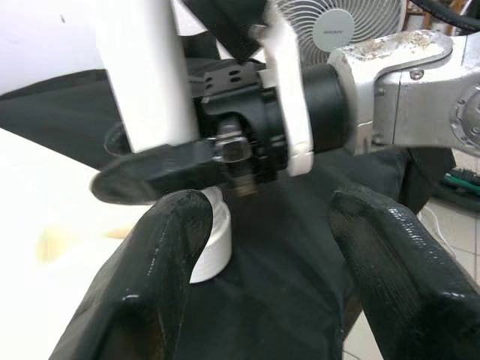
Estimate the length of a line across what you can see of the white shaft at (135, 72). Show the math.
True span: about 3.4 cm
Edges: (109, 79), (184, 60)
Span in the image = sqrt((184 - 109)^2 + (79 - 60)^2) = 77 px
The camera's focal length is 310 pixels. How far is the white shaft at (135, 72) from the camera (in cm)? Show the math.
Depth = focal length * true span / span in the image = 310 * 3.4 / 77 = 13.7 cm
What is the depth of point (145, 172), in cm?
13.7
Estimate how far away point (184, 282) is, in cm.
7.7
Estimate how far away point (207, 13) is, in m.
0.114
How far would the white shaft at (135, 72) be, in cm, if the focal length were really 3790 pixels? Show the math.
Depth = focal length * true span / span in the image = 3790 * 3.4 / 77 = 167.4 cm
